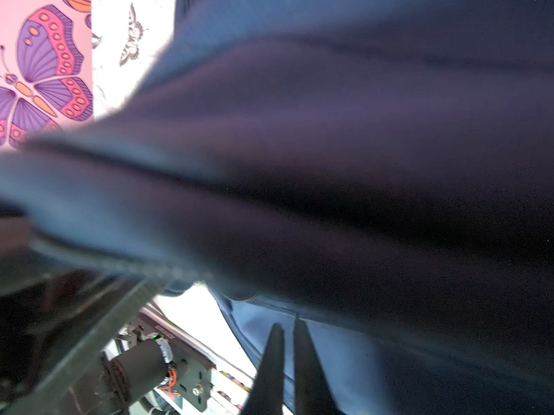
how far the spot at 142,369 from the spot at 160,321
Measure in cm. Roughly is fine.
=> I'd say 7 centimeters.
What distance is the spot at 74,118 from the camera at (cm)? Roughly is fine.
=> Approximately 49 centimeters.
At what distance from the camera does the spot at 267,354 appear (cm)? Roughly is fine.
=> It's 8 centimeters away.
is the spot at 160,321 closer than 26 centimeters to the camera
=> No
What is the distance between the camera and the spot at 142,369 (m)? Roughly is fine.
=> Close to 0.33 meters.
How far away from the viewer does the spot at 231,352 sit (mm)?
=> Depth: 303 millimeters.
